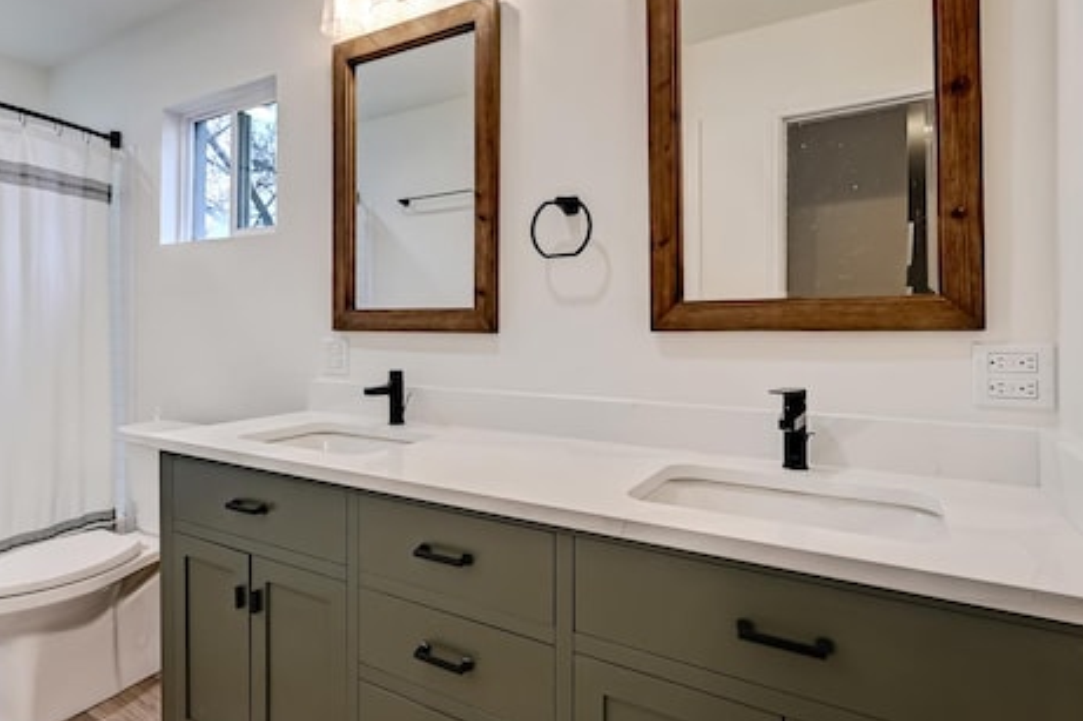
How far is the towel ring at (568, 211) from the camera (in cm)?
163.2
